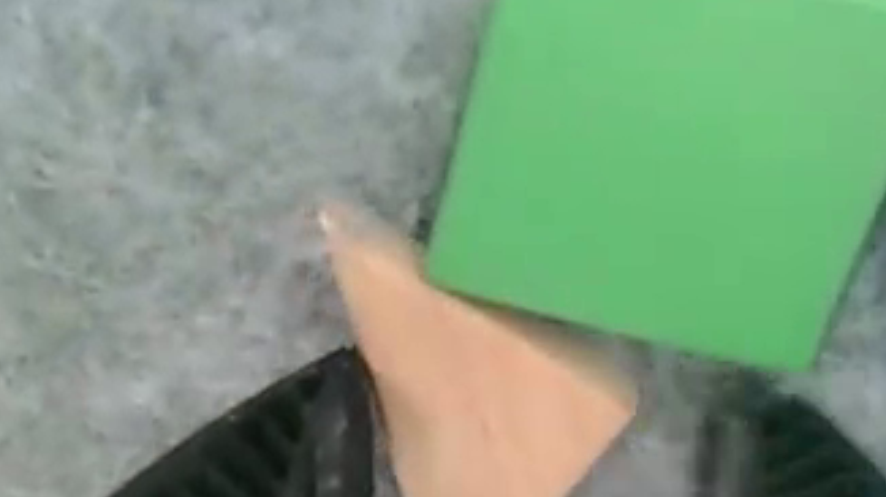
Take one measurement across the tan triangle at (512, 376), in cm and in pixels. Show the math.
True span ≈ 2.1 cm
Opposite edges: (383, 417), (594, 351)
Span in the image = √((594 − 383)² + (417 − 351)²) = 221 px
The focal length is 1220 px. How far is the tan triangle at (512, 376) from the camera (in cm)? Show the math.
Distance from the camera = focal length × true span / span in the image = 1220 × 2.1 / 221 = 11.6 cm
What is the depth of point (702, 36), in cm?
10.2
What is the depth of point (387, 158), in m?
0.116
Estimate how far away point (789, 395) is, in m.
0.121
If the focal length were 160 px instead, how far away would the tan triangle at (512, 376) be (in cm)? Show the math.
Distance from the camera = focal length × true span / span in the image = 160 × 2.1 / 221 = 1.5 cm
